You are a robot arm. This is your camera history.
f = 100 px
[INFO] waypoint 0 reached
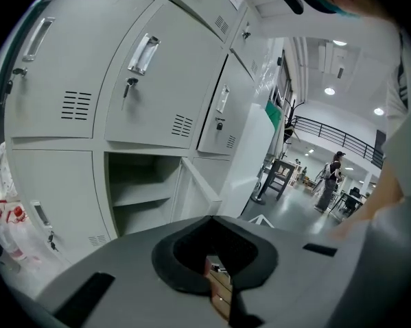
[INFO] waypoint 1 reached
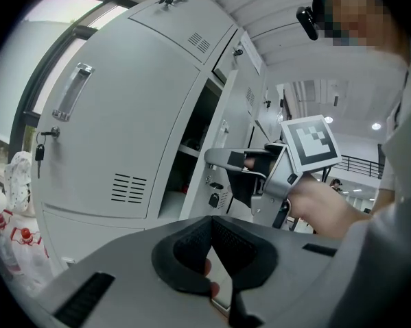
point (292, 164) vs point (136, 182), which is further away point (136, 182)
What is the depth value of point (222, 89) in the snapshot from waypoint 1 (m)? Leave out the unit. 0.289
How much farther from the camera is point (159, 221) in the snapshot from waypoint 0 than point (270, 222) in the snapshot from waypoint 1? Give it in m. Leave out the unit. 0.417
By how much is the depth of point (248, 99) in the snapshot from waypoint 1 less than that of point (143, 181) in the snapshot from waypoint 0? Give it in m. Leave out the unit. 0.115
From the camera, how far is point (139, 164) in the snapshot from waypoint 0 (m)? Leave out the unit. 0.626
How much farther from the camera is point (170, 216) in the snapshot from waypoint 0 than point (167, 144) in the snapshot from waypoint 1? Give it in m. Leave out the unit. 0.279
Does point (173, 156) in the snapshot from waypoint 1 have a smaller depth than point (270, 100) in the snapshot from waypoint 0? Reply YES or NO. YES
